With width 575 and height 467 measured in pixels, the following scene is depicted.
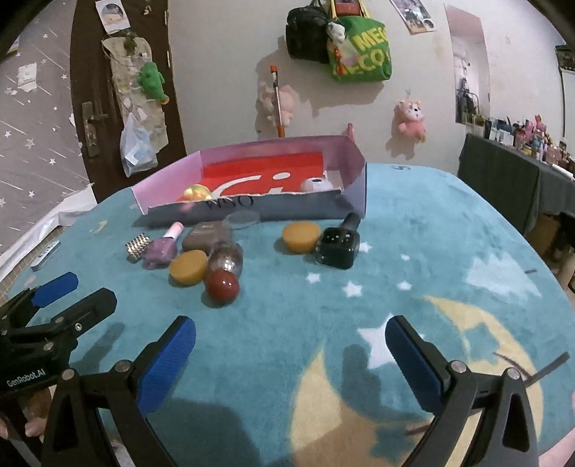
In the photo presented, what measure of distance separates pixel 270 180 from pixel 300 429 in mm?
383

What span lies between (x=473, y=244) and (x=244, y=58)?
142.5 cm

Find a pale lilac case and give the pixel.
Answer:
(317,185)

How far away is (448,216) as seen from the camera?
0.247 metres

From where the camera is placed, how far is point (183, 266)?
19.0cm

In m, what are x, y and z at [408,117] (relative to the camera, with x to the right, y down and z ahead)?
(0.650, -0.645, 1.018)

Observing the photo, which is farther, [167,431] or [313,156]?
[313,156]

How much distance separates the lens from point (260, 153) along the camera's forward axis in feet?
1.467

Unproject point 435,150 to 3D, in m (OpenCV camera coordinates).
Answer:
(0.912, -0.537, 1.154)

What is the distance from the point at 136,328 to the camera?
14.9 cm

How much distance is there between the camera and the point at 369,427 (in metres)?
0.079

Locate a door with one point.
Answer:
[101,85]

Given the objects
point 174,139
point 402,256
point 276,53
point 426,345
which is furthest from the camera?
point 174,139

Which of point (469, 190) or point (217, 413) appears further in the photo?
point (469, 190)

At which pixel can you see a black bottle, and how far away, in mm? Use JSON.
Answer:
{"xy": [338, 245], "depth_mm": 186}

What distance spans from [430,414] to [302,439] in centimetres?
7.0

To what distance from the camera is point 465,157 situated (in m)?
1.076

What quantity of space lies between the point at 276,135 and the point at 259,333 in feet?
4.364

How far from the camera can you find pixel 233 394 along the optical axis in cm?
10.4

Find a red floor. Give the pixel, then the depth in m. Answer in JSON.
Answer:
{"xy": [264, 171], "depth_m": 0.450}

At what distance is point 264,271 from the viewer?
0.653ft

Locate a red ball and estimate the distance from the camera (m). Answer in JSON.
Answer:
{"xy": [222, 285], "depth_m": 0.159}
